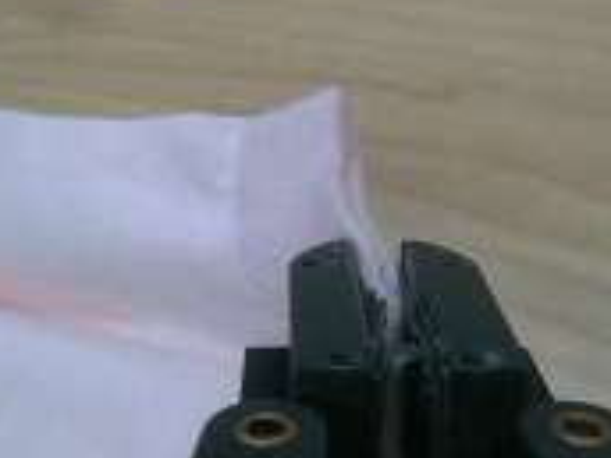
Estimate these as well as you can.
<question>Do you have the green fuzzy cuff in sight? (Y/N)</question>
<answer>N.</answer>
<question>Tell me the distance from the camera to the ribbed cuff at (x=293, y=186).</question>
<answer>Somewhere near 4.4 inches.</answer>
